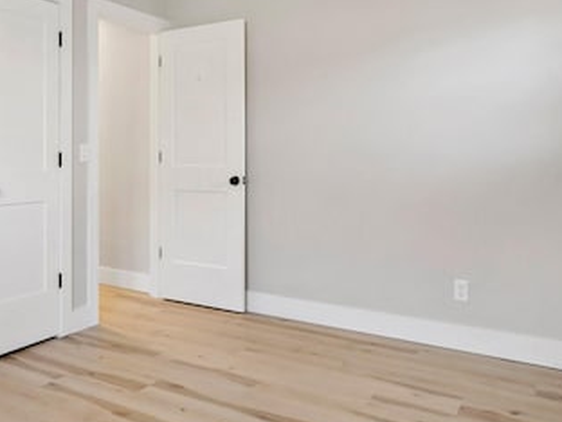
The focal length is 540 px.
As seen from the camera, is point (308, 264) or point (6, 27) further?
point (308, 264)

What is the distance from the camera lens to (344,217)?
3783 mm

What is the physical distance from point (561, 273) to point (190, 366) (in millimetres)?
2091

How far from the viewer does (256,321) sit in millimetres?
3888

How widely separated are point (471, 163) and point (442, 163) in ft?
0.52

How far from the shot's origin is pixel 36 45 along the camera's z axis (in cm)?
302

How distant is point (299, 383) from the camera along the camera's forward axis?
114 inches

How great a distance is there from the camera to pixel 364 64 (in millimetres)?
3633

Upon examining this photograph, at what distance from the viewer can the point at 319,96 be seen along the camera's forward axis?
3790mm

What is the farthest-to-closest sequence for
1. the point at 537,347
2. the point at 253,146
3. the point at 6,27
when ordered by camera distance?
the point at 253,146, the point at 537,347, the point at 6,27

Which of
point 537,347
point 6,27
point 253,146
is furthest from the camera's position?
point 253,146

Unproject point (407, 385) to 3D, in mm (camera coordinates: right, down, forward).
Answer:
(611, 866, 2972)

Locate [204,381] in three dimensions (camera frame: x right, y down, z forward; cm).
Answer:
(-41, 88, 285)

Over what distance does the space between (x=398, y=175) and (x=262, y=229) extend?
1057 millimetres

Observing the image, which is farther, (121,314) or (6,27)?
(121,314)

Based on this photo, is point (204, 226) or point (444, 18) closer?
point (444, 18)

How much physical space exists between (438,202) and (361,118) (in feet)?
2.36

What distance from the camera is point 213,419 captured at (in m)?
2.45

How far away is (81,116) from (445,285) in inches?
100

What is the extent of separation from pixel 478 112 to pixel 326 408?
1904mm

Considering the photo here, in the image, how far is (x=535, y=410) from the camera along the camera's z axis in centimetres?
279

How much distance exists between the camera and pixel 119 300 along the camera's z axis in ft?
14.0

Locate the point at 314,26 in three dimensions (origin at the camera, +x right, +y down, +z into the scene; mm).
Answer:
(219, -1295, 3753)
